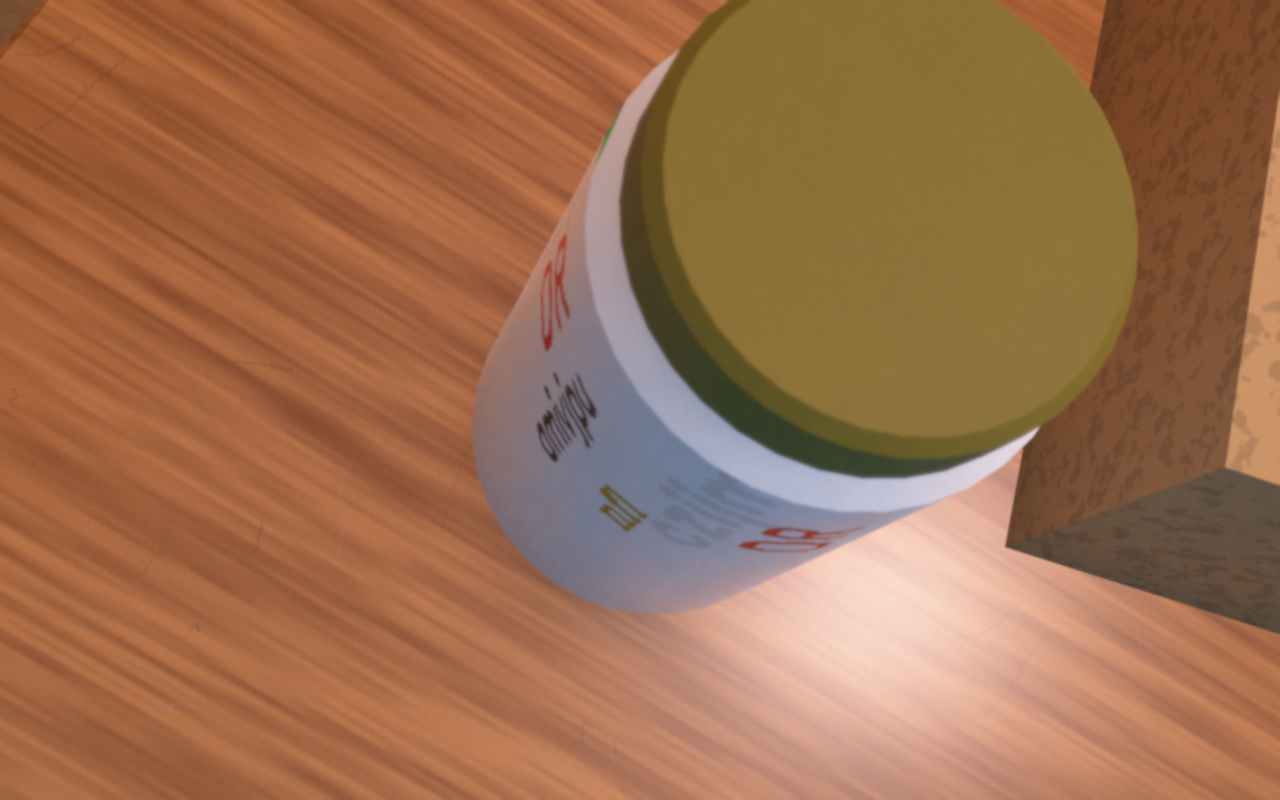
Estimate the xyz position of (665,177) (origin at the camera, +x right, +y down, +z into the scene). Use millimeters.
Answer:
(3, -25, 178)

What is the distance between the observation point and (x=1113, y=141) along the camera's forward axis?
0.194 metres

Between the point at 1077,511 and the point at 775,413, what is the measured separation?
0.131 meters

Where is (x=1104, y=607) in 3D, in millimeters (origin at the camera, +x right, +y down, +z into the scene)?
(91, 41, 318)

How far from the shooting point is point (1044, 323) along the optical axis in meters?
0.185

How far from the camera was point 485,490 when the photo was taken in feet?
0.939

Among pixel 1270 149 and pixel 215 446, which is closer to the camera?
pixel 1270 149

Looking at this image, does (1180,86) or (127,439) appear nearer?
(127,439)

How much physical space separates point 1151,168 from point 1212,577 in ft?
0.254

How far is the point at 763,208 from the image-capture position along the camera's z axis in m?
0.180

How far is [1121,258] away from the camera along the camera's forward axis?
0.189 m

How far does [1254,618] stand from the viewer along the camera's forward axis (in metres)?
0.319

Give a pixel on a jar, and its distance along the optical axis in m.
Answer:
[804, 296], 0.179 m

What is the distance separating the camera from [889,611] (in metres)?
0.307

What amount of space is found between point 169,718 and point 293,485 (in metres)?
0.045

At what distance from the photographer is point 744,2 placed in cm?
18.6

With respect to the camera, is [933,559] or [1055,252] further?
[933,559]

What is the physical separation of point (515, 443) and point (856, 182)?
89 millimetres
